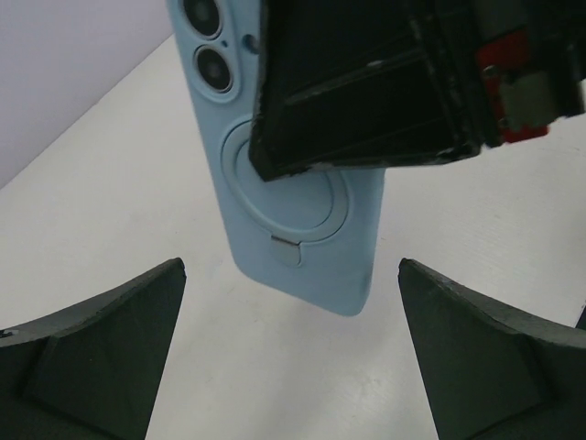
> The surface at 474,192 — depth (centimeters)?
Roughly 35.9 cm
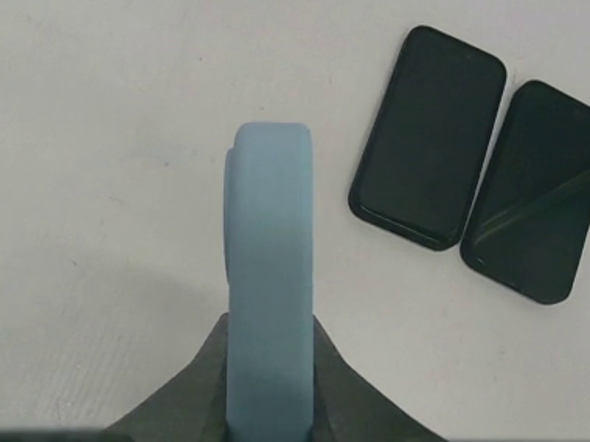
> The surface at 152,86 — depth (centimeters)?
Roughly 37.8 cm
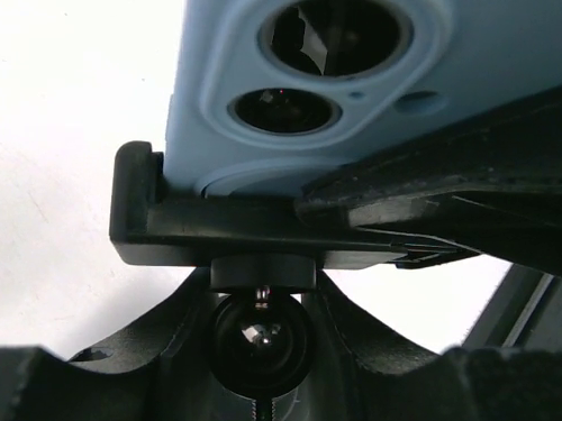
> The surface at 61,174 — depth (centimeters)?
Roughly 27.7 cm
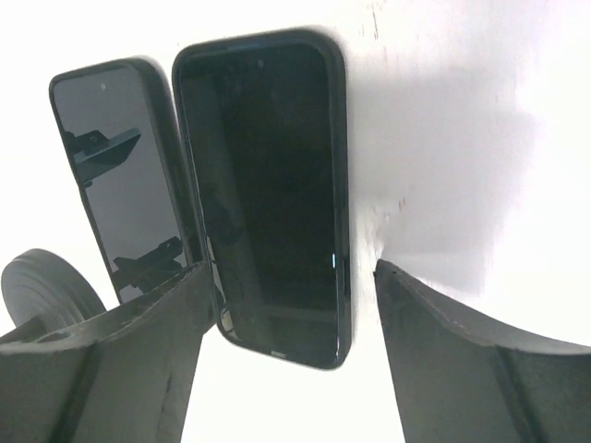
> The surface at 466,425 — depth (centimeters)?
Roughly 7.2 cm
